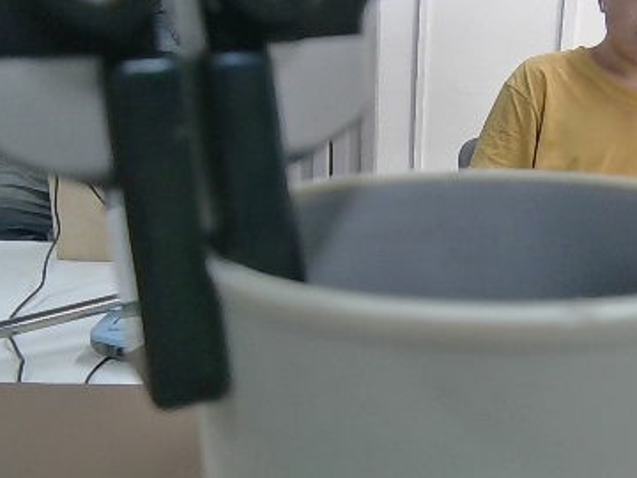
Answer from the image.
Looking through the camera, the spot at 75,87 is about 11.0 centimetres away.
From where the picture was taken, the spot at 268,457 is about 10.2 centimetres away.
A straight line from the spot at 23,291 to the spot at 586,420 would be 112.5 centimetres long.
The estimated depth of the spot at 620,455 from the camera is 8.8 centimetres.
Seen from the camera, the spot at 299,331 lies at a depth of 9.3 centimetres.
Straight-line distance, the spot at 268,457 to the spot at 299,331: 1.9 centimetres.
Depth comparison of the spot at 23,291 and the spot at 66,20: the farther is the spot at 23,291.
